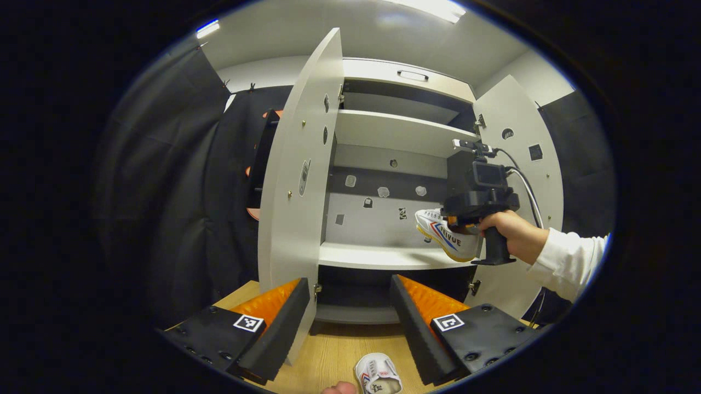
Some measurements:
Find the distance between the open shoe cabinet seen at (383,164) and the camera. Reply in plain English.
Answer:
The camera is separated from the open shoe cabinet seen at (383,164) by 63.3 cm.
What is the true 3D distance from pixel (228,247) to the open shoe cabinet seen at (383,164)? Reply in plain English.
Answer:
The segment joining pixel (228,247) and the open shoe cabinet seen at (383,164) has a length of 89.9 cm.
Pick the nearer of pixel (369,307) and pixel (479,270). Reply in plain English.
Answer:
From the camera's viewpoint, the closer of pixel (369,307) and pixel (479,270) is pixel (479,270).
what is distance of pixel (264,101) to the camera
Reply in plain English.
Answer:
The depth of pixel (264,101) is 79.3 cm.
